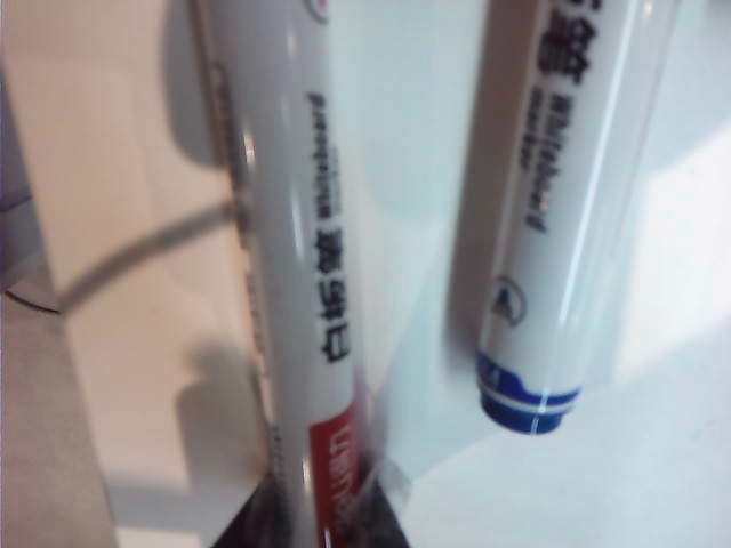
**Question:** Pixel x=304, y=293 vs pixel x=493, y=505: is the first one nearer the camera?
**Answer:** yep

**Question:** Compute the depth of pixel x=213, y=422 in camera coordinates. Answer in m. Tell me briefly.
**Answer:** The camera is 0.100 m from pixel x=213, y=422.

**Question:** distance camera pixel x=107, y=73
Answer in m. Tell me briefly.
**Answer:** Its depth is about 0.076 m.

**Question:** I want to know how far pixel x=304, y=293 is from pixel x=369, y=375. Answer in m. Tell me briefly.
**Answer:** Approximately 0.027 m.

